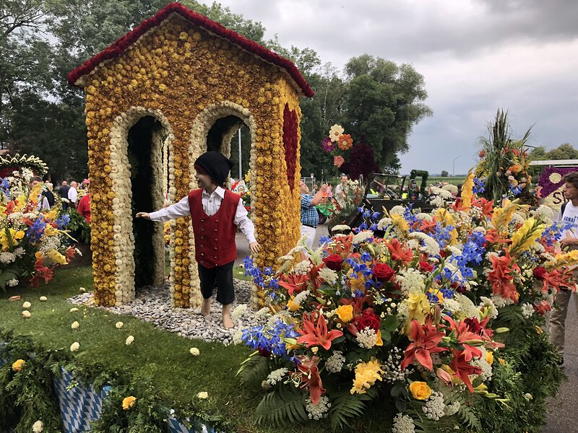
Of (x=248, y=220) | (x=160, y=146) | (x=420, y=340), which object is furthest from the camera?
(x=160, y=146)

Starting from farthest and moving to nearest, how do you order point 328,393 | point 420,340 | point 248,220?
point 248,220, point 328,393, point 420,340

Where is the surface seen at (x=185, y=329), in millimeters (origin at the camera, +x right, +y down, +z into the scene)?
(-1066, 1163, 3998)

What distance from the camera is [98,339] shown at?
11.4 ft

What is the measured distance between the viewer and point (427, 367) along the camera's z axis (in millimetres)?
1650

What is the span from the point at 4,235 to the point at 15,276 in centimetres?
56

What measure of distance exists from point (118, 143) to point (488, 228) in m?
4.09

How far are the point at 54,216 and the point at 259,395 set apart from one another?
465 centimetres

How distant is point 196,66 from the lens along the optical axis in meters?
4.43

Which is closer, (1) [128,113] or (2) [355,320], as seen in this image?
(2) [355,320]

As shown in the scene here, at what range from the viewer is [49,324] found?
12.5ft

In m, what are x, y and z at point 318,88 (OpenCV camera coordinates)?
(2.42, -10.60, 32.12)

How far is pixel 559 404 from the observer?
3141mm

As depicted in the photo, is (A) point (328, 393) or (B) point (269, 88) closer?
(A) point (328, 393)

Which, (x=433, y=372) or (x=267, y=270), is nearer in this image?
(x=433, y=372)

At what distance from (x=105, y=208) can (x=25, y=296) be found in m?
1.59

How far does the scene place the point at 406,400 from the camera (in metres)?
1.95

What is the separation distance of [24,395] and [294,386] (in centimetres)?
225

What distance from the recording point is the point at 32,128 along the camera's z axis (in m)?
19.0

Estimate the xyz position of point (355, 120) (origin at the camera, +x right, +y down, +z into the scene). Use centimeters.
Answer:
(550, -788, 3200)

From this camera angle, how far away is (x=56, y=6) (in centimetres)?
1841

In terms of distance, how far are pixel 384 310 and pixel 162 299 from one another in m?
3.87

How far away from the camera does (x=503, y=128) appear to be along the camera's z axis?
6.31 m
